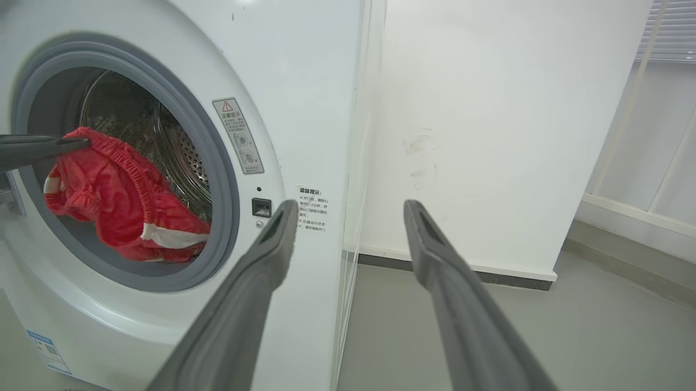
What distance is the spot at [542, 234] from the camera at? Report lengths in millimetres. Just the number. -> 864
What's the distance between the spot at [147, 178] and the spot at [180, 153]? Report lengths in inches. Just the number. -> 20.6
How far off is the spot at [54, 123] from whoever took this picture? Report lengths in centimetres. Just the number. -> 36.9
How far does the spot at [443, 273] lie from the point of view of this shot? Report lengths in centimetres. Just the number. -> 7.7
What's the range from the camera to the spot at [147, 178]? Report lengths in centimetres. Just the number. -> 32.0
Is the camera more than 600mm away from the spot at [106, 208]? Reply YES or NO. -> NO
